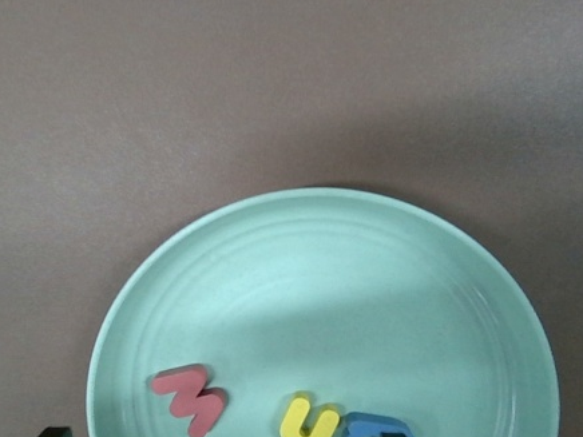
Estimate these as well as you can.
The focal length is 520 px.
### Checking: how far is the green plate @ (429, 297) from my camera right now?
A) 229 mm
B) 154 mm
A)

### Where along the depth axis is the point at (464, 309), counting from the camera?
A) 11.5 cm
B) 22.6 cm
B)

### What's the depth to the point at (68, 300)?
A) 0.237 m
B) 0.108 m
A)

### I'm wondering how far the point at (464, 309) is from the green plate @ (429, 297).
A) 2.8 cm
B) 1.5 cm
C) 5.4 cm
B)

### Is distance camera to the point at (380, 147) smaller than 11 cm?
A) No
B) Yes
A)

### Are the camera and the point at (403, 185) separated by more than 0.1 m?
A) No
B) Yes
B)

